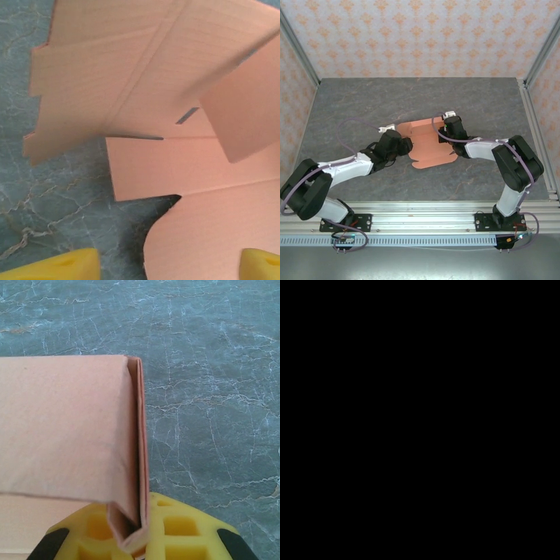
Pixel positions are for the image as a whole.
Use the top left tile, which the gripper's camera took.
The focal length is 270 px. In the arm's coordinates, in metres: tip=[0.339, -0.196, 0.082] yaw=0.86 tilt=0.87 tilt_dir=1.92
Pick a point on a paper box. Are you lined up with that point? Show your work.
Paper box: at (236, 203)
Going straight down, the gripper lands at: (107, 253)
Offset right in the picture ~ 0.088 m
Offset up in the picture ~ 0.031 m
Picture right, in the arm's axes = (cos(yaw), sin(yaw)) = (cos(0.86), sin(0.86)) = (0.652, 0.758)
Picture up, in the arm's axes = (-sin(yaw), cos(yaw)) = (-0.758, 0.652)
Move = offset right * picture right + offset up * picture up = 0.088 * (0.652, 0.758) + 0.031 * (-0.758, 0.652) = (0.034, 0.087) m
Target = tip + move = (0.339, -0.196) + (0.034, 0.087) = (0.373, -0.109) m
Distance to move = sqrt(0.034**2 + 0.087**2) = 0.093 m
Lined up (within 0.02 m)? 0.093 >= 0.02, so no
